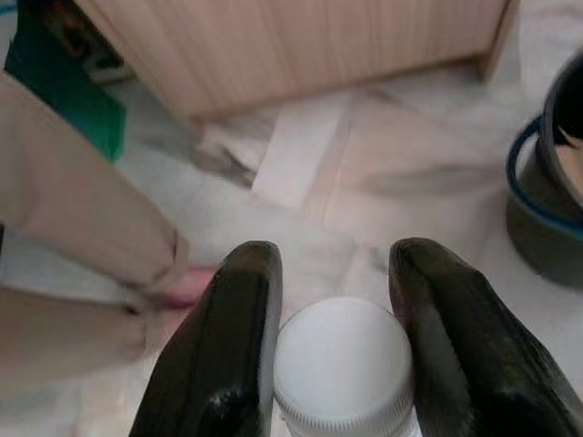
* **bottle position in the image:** (x=343, y=380)
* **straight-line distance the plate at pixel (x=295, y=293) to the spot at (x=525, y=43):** no plate in view
